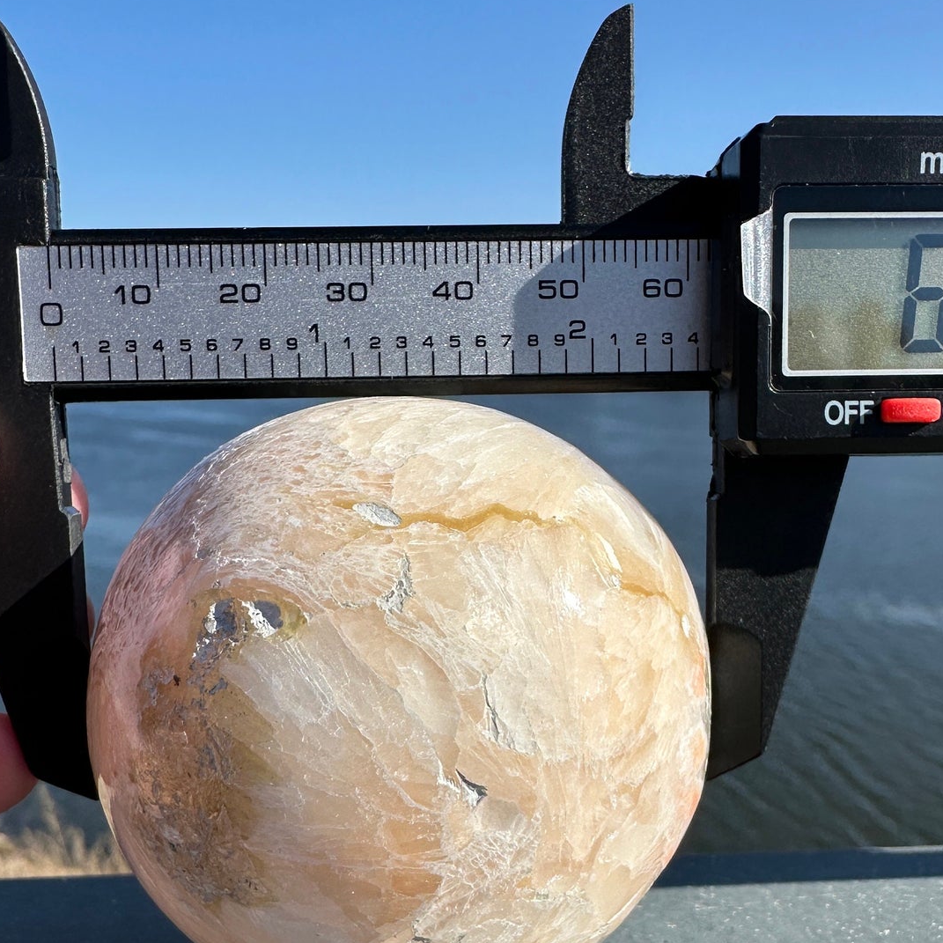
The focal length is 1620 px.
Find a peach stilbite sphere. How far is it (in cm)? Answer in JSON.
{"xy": [399, 703], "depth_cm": 14.0}
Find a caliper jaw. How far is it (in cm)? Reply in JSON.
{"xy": [27, 417], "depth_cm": 17.9}
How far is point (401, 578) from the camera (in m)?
0.142
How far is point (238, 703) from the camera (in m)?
0.143
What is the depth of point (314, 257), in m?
0.180
